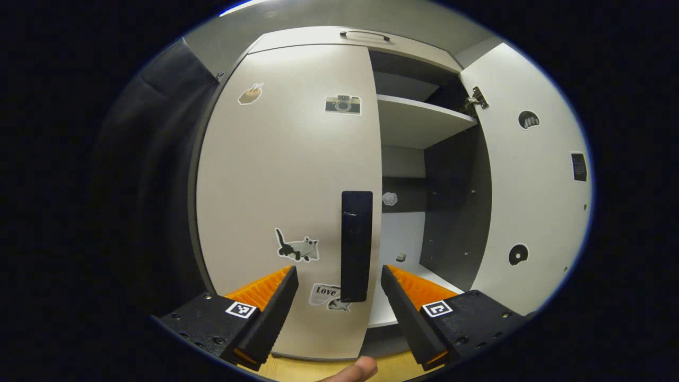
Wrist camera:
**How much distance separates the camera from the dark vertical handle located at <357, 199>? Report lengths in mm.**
150 mm

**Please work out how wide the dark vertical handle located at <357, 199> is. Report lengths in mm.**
28 mm

